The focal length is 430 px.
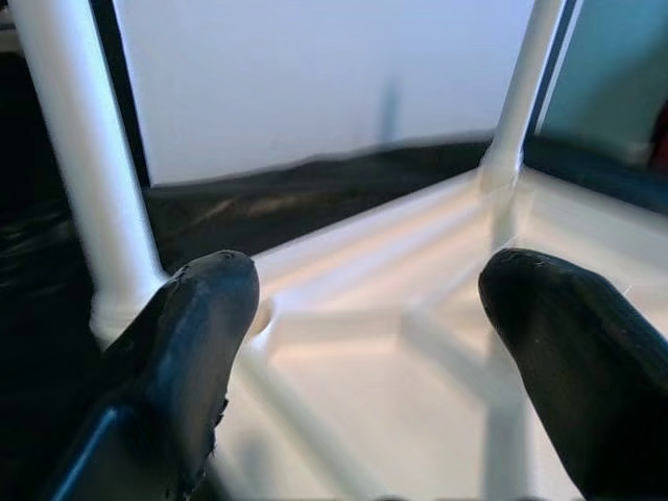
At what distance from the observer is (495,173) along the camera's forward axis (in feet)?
1.78

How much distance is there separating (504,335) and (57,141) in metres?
0.23

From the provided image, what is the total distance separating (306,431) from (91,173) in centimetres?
18.5

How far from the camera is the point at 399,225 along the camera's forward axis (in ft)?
1.45

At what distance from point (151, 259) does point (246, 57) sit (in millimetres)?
371

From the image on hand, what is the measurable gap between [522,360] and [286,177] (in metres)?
0.58

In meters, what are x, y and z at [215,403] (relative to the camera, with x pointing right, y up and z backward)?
(-0.023, -0.028, -0.079)

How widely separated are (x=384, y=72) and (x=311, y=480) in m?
0.61

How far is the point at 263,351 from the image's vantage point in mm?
286

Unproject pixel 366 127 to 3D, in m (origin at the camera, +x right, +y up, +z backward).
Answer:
(0.044, 0.206, -0.685)

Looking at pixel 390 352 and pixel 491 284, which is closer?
pixel 491 284

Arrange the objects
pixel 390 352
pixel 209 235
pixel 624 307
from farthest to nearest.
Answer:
pixel 209 235, pixel 390 352, pixel 624 307

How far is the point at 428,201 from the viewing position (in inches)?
18.91

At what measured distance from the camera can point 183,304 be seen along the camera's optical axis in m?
0.07

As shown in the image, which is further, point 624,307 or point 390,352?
point 390,352

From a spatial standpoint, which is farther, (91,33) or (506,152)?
(506,152)

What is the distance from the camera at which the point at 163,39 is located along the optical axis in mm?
485

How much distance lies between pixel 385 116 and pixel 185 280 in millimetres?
670

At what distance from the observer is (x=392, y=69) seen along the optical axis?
664 mm

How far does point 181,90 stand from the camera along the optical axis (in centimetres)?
51.7

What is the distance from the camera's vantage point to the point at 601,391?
6.5cm

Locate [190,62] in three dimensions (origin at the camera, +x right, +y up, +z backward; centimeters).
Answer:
(-18.2, 23.5, -50.9)

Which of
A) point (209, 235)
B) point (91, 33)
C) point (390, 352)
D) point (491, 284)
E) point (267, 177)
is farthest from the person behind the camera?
point (267, 177)
